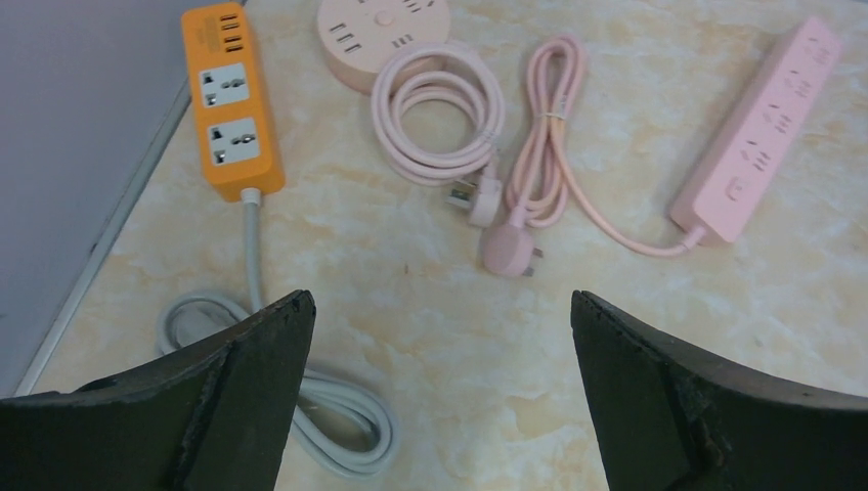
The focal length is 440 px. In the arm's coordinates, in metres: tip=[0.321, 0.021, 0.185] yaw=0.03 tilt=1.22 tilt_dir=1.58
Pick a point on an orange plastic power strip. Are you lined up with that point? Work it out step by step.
Orange plastic power strip: at (240, 152)
Where the gripper would land if lowered vertically: (430, 357)
Error right in the picture ≈ -0.137 m
Error up in the picture ≈ 0.135 m
Picture right, in the arm's axes = (cos(yaw), sin(yaw)) = (cos(0.03), sin(0.03)) = (1.000, 0.030)
Picture up, in the arm's axes = (-sin(yaw), cos(yaw)) = (-0.030, 1.000)
Move = error right × picture right + error up × picture up = -0.137 × (1.000, 0.030) + 0.135 × (-0.030, 1.000) = (-0.141, 0.131) m
Target = tip + move = (0.321, 0.021) + (-0.141, 0.131) = (0.180, 0.152) m
Length of the move = √((-0.141)² + 0.131²) = 0.192 m
Lined up (within 0.02 m)? 0.192 ≥ 0.02, so no
